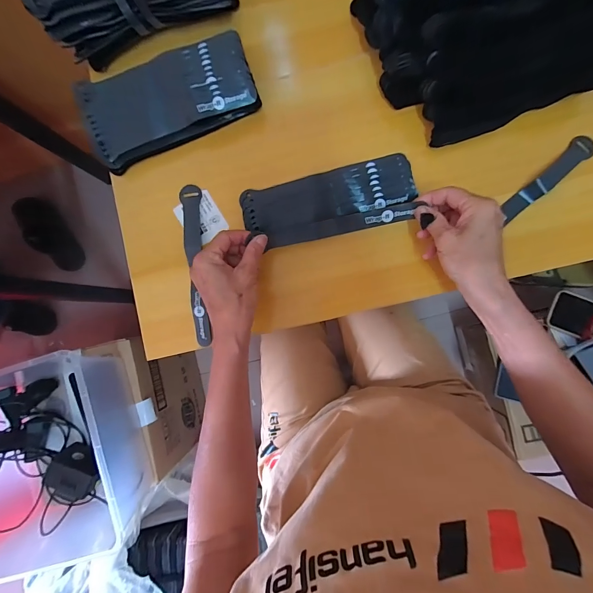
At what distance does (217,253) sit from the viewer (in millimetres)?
326

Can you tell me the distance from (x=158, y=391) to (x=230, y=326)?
1.567 ft

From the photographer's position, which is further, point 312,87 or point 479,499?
point 312,87

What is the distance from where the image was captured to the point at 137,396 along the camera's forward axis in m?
0.629

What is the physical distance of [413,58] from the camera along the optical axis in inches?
13.54

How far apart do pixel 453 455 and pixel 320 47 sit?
18.28 inches

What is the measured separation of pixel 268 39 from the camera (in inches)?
16.06

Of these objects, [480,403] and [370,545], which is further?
[480,403]

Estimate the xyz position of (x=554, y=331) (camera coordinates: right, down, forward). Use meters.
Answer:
(0.529, 0.072, 0.675)

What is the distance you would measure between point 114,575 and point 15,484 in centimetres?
24.7

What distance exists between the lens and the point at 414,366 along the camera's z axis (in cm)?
45.0

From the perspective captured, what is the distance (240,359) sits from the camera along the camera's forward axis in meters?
0.320

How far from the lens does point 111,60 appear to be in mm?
421

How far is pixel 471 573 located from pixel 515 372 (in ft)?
0.669

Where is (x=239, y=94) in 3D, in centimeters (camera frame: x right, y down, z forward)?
(-6.5, -22.8, 37.2)

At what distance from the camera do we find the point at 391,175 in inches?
15.00

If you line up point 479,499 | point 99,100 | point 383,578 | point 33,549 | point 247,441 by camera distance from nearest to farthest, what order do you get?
point 383,578, point 479,499, point 247,441, point 99,100, point 33,549

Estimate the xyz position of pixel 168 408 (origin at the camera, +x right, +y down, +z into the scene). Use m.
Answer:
(-0.275, 0.241, 0.708)

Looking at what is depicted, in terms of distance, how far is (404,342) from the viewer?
0.458 meters

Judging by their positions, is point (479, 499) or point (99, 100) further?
point (99, 100)

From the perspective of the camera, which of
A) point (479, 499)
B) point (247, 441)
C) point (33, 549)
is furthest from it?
point (33, 549)

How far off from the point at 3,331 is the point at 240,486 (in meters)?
0.988

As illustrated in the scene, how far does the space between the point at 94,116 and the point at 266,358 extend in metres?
0.376
